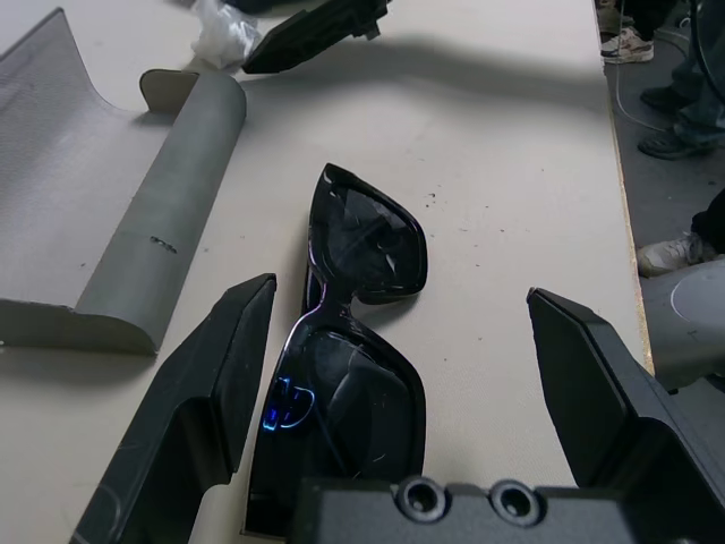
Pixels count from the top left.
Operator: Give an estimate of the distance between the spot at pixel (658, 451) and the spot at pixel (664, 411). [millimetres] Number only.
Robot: 7
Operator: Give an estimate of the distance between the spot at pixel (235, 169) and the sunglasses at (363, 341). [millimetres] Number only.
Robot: 126
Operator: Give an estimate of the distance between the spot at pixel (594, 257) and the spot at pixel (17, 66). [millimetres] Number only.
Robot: 260
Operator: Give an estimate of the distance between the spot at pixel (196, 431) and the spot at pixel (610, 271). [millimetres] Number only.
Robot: 184
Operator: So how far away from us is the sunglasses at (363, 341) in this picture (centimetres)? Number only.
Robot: 14.7
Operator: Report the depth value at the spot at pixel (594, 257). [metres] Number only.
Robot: 0.201
